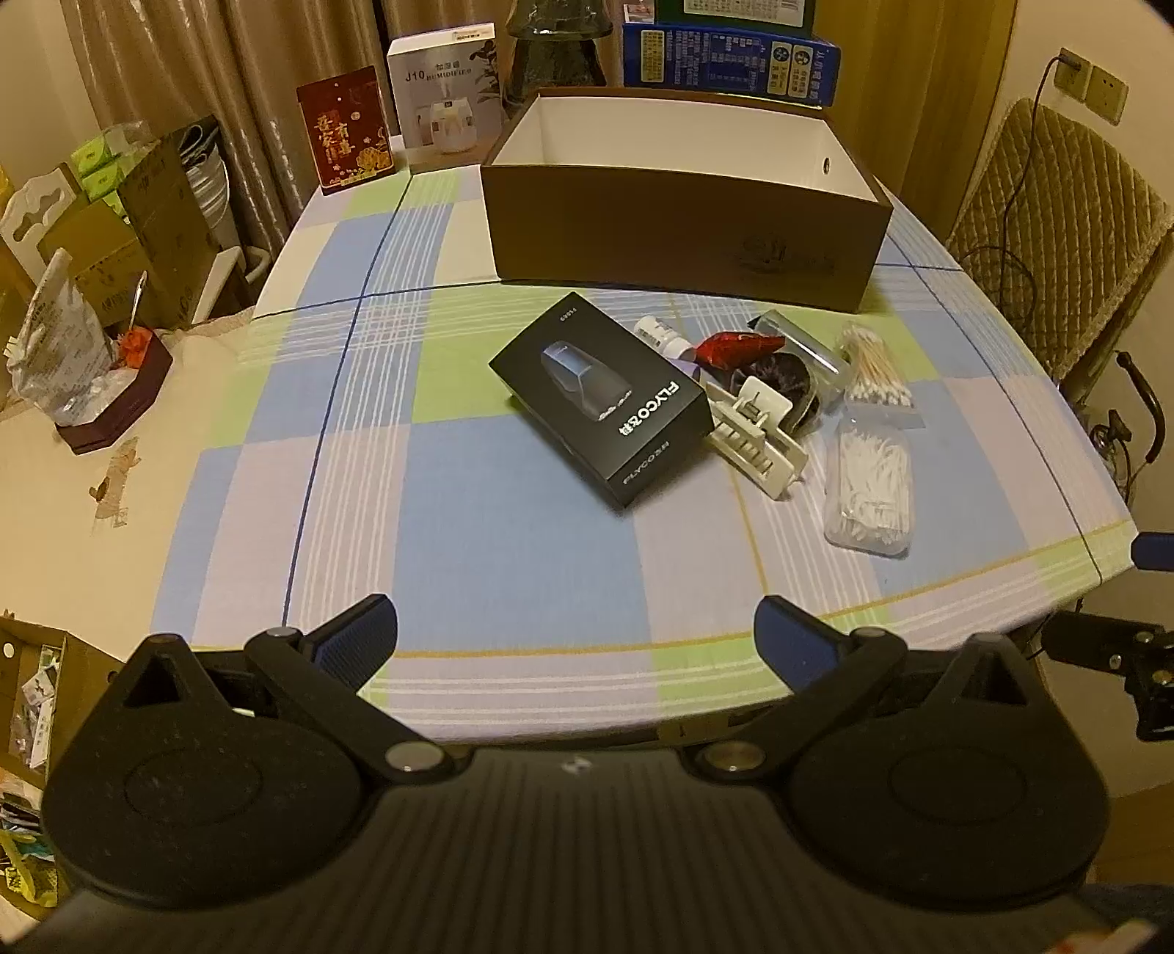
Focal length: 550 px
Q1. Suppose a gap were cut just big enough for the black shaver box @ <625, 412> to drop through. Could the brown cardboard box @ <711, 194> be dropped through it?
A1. No

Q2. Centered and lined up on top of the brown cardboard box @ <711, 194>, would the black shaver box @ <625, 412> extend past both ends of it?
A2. No

